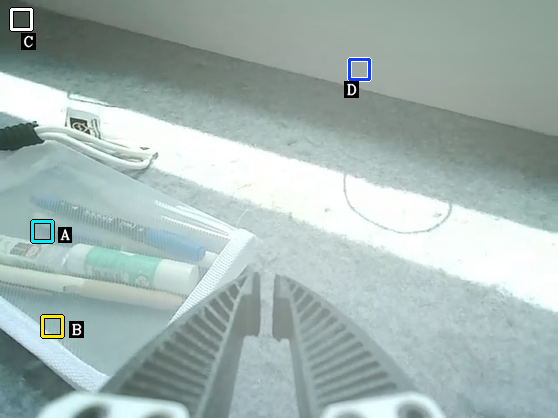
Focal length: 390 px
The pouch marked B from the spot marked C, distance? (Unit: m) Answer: 0.501 m
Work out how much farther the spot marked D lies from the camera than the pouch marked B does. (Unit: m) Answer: 0.213 m
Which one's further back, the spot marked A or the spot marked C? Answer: the spot marked C
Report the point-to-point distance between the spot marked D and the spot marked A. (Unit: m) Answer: 0.352 m
